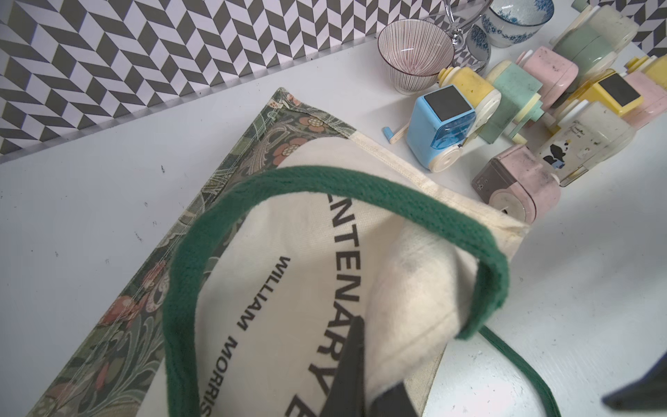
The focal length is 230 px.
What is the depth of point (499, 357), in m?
0.281
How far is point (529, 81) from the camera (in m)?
0.314
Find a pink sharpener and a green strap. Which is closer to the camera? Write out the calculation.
Pink sharpener: at (554, 70), depth ≈ 32.5 cm
Green strap: at (186, 401), depth ≈ 11.3 cm
Depths: 11.3 < 32.5
Closer: green strap
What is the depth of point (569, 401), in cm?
26.2
